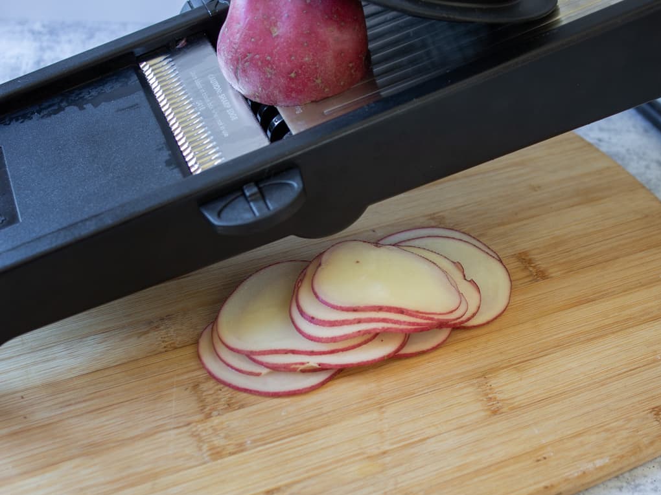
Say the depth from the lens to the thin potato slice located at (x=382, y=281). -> Around 0.467m
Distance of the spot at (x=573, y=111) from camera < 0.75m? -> Yes
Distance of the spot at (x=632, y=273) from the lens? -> Around 0.505m
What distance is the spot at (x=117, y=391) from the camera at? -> Around 0.473m
